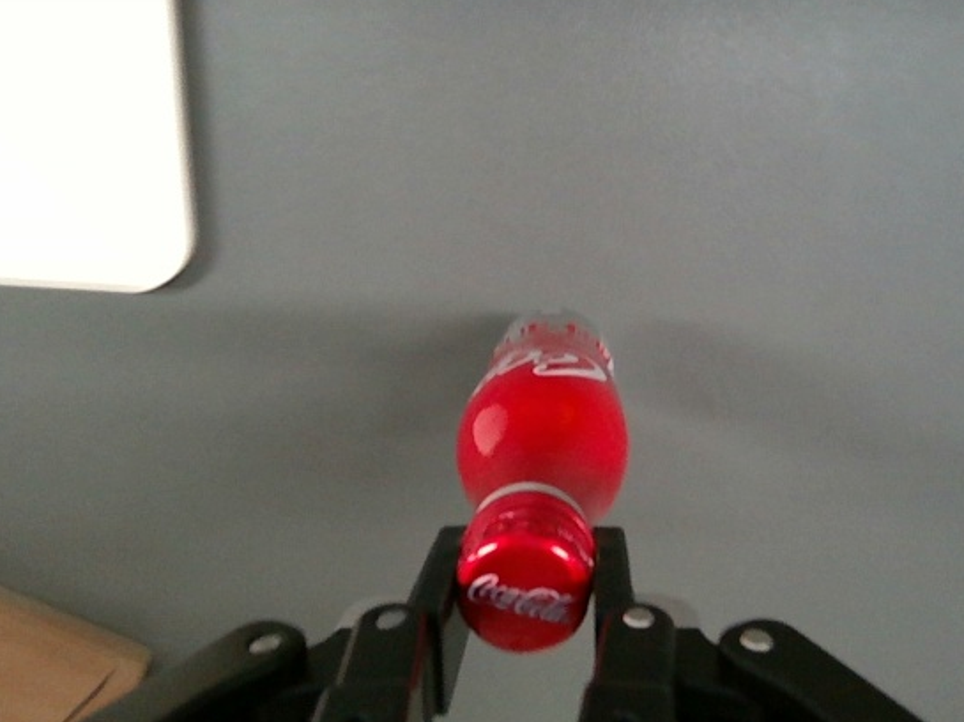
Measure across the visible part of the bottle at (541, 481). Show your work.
Real size ≈ 4.2 cm
Edge pixels: (462, 481), (621, 481)
Size in the image = 621 − 462 = 159 px
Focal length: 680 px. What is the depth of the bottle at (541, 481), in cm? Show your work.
Distance from the camera = focal length × real size ÷ size in the image = 680 × 4.2 ÷ 159 = 18.0 cm
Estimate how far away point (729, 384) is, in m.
0.384
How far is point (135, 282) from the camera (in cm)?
38.1
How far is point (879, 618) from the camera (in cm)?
41.3
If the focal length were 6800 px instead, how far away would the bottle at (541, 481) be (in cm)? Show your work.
Distance from the camera = focal length × real size ÷ size in the image = 6800 × 4.2 ÷ 159 = 179.6 cm
